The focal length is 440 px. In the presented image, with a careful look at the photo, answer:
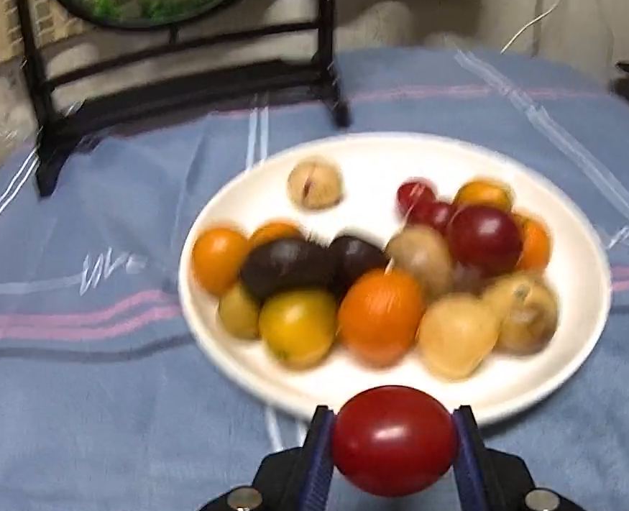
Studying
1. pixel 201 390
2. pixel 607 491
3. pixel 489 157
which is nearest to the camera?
pixel 607 491

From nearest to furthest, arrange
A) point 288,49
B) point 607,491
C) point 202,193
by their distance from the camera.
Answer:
1. point 607,491
2. point 202,193
3. point 288,49

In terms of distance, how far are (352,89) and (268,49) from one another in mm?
637

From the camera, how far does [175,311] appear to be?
24.7cm

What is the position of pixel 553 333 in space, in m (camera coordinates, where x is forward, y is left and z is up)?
(0.200, -0.122, -0.038)

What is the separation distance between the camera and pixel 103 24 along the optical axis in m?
0.397

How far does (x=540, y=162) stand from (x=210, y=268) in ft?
1.014

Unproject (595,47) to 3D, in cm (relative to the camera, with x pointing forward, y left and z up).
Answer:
(105.1, -81.9, 67.8)

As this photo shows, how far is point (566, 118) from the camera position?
17.21 inches

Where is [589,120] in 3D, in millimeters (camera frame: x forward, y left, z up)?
(433, -315, 171)

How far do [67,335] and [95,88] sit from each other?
3.368 feet

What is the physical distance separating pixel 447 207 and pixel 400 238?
4.6 centimetres

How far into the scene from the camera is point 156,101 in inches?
18.42

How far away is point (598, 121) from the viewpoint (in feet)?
1.417

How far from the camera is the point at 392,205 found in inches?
12.66

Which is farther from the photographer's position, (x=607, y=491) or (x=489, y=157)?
(x=489, y=157)

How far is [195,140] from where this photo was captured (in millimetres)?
448

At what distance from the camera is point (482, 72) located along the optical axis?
544 mm

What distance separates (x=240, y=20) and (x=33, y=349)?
0.983 m

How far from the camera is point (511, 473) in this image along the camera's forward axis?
0.079 meters

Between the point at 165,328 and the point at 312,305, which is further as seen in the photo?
the point at 165,328

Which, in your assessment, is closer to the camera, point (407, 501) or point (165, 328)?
point (407, 501)

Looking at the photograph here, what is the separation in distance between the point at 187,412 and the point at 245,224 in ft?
0.449
